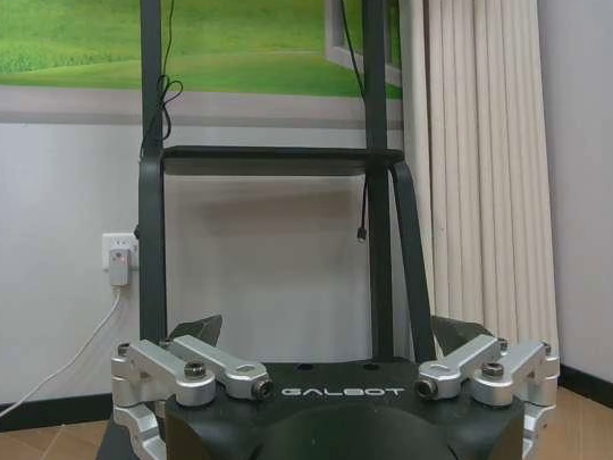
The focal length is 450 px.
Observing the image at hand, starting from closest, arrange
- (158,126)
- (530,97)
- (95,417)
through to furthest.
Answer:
(158,126) < (95,417) < (530,97)

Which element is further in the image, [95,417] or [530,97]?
[530,97]

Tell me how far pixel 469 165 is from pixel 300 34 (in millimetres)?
546

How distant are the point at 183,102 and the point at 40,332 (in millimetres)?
627

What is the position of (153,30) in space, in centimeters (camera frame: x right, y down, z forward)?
(-32.1, -42.1, 92.2)

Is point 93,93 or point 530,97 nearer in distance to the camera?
point 93,93

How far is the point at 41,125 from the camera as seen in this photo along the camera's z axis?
1001 mm

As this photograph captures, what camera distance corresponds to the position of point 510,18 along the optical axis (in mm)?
1118

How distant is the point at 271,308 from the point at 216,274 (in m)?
0.165

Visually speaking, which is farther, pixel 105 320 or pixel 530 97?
pixel 530 97

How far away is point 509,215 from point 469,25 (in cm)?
48.6

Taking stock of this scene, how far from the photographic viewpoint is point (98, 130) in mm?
1030

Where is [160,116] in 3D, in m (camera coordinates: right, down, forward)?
(-0.307, -0.240, 0.930)

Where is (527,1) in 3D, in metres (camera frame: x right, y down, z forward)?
(0.572, -0.592, 1.131)

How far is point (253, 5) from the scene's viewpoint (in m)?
1.111

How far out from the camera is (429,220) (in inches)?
42.35

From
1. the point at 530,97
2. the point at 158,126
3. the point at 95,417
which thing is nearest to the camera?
the point at 158,126

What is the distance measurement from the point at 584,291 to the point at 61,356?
4.127 feet

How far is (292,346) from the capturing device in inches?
45.02

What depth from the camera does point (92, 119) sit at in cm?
102.7

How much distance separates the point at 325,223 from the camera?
1.162 m

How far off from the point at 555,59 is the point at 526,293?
0.610m

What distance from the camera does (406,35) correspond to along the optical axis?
3.622 ft
